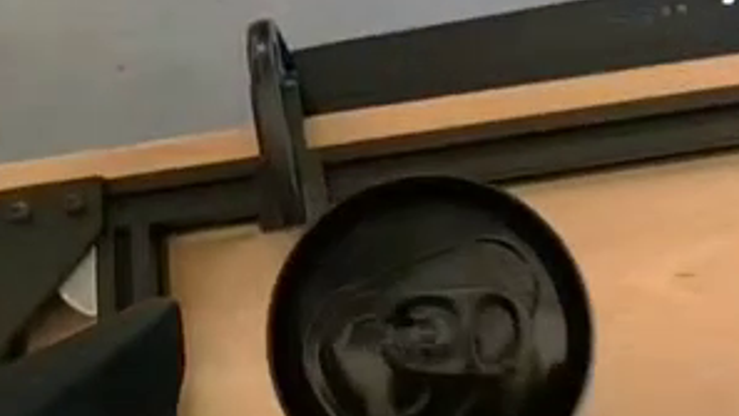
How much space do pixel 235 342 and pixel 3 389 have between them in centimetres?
22.3

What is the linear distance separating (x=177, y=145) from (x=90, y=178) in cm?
3.6

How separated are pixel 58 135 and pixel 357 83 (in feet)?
3.23

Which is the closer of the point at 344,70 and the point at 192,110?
the point at 344,70

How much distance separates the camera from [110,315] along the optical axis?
11.29 inches

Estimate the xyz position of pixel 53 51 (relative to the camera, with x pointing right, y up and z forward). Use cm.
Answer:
(-48.7, 24.2, 124.5)

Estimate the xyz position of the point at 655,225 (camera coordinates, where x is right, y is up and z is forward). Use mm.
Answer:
(105, -6, 294)

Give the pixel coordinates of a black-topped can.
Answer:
[426, 337]

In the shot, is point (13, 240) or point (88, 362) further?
point (13, 240)

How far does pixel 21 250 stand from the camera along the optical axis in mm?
287

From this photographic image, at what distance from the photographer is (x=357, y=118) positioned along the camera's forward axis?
1.026 feet

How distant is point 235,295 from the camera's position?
30.3cm

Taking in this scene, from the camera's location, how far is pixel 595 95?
304mm

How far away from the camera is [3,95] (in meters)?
1.23

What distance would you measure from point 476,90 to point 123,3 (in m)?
1.06

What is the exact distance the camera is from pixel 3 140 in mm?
1210

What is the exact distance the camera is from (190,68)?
3.984ft

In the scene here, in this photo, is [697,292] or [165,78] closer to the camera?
[697,292]
